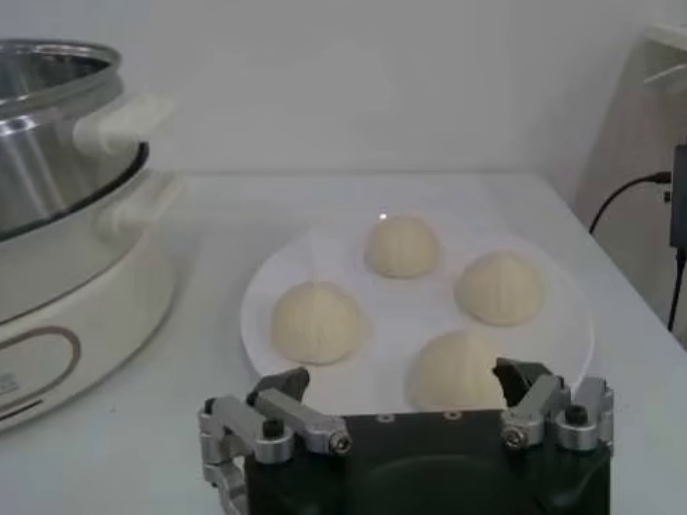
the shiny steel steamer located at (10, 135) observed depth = 28.1 centimeters
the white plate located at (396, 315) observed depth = 43.5 centimeters
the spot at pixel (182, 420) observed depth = 34.9 centimeters
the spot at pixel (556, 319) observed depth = 40.5 centimeters
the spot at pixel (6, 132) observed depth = 27.9 centimeters
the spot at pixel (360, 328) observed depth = 41.7 centimeters
